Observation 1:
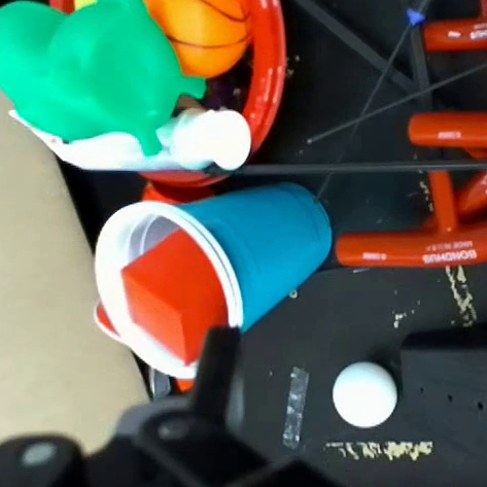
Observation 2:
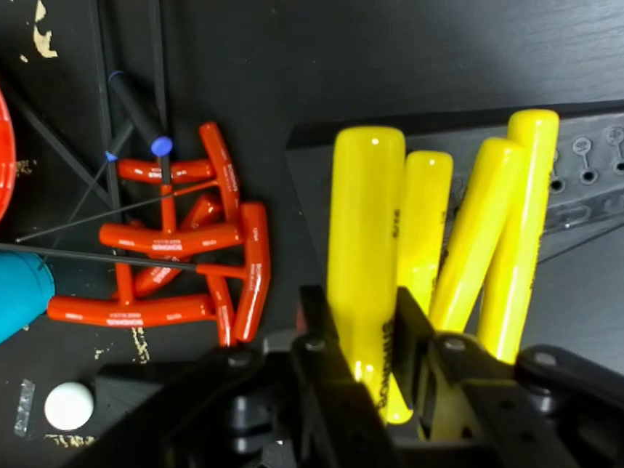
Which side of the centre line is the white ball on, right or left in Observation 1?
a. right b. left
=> a
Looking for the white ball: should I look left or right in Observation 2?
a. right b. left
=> b
